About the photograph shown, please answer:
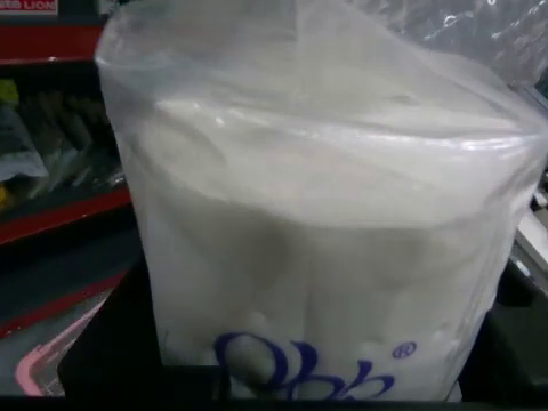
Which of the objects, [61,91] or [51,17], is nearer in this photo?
[51,17]

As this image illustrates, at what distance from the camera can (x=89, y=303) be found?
114.9 centimetres

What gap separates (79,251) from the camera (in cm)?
112.8

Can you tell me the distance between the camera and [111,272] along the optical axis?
114.5 cm

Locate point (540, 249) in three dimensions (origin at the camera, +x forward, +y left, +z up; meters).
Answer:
(1.067, -0.762, -0.126)

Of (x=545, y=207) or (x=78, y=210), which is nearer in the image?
(x=78, y=210)

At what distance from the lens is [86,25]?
49.3cm

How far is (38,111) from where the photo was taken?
2.630 ft

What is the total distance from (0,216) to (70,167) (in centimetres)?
15.0

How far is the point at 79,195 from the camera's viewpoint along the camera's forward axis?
2.643 ft

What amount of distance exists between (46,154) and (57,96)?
0.596ft

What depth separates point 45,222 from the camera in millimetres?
775

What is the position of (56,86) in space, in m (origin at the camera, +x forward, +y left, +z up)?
(0.864, 0.495, 0.271)

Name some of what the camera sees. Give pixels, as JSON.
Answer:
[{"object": "plastic-wrapped roll pack", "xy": [319, 194]}]

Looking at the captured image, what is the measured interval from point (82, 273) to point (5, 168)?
51.5 cm

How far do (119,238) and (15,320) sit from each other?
0.338 meters

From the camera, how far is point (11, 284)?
1018 millimetres

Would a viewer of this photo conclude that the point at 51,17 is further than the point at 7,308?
No
